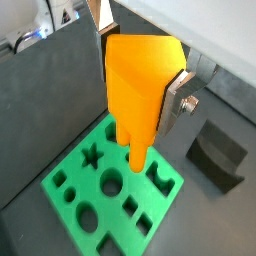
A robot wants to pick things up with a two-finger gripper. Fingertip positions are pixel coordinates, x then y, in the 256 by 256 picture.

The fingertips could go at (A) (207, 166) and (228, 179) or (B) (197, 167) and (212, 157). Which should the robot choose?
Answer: B

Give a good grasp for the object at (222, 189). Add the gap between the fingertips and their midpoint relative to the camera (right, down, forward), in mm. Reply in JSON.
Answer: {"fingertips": [[215, 158], [218, 188]], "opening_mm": 61, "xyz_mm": [229, 82, 387]}

